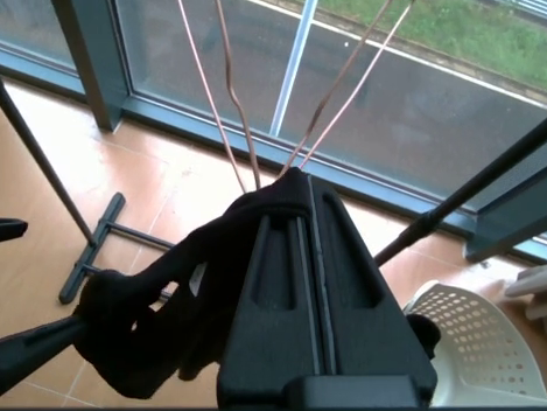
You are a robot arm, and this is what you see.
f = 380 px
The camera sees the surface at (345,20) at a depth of 1.0 metres.
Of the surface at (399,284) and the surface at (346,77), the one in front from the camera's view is the surface at (346,77).
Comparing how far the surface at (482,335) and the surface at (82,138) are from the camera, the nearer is the surface at (482,335).
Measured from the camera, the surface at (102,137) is 1.4 metres away.
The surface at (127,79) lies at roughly 1.4 metres from the camera.
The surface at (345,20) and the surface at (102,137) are 1.0 metres apart.
